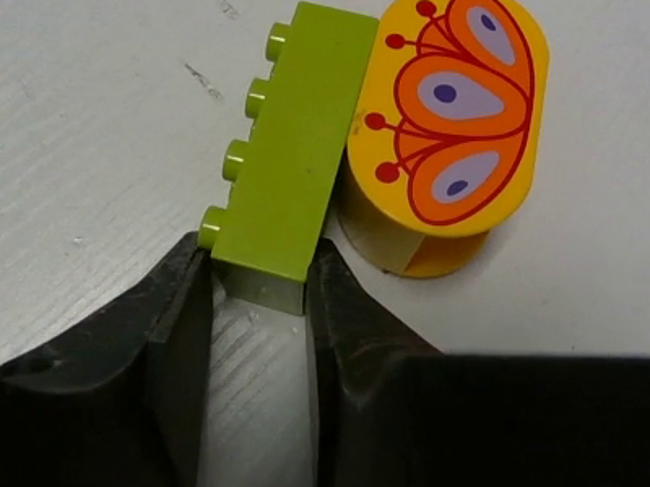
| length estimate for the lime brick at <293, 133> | 68 millimeters |
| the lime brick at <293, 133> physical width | 22 millimeters |
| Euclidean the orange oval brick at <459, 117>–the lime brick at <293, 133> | 35 millimeters |
